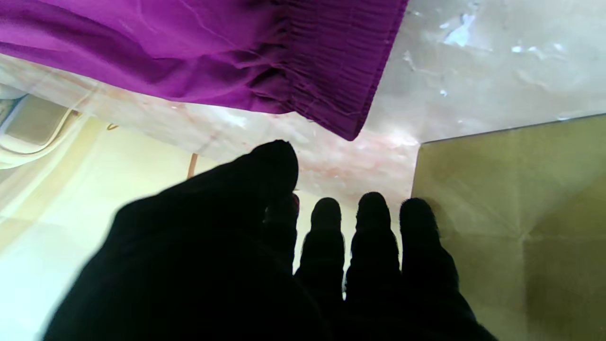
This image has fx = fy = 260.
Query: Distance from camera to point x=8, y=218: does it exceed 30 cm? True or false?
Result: True
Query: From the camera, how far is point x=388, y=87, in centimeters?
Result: It's roughly 13.8 cm from the lens.
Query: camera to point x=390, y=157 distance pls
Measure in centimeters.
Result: Roughly 20.3 cm from the viewpoint.
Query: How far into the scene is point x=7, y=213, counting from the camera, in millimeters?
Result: It's about 431 mm away.
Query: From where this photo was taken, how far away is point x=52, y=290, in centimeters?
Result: Around 39.3 cm.
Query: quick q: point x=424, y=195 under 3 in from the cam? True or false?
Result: False
